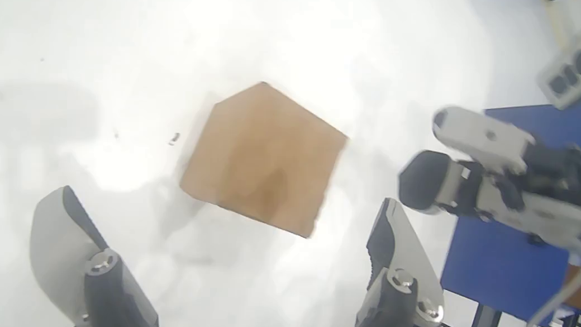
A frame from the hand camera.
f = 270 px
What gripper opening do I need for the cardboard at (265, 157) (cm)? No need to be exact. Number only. 11
